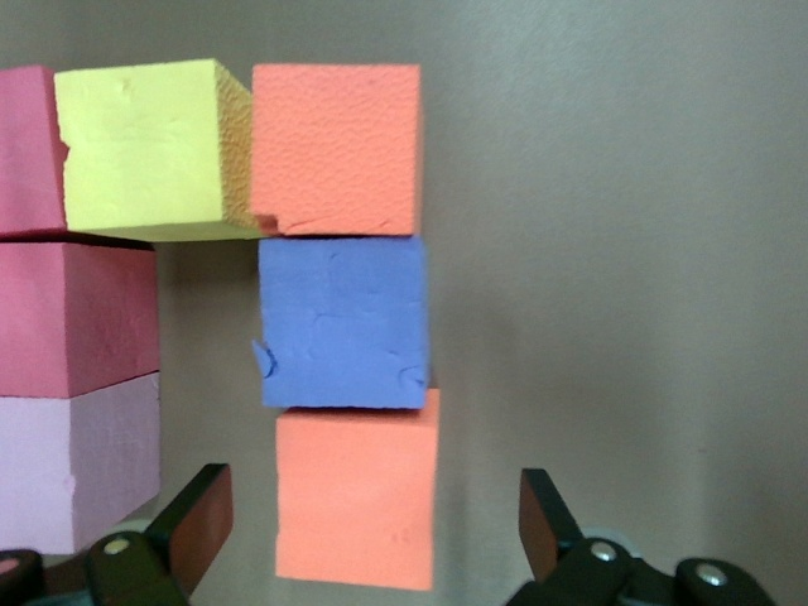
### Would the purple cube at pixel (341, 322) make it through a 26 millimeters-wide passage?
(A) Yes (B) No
(B)

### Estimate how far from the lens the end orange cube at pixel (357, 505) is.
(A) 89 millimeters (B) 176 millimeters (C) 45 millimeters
(B)

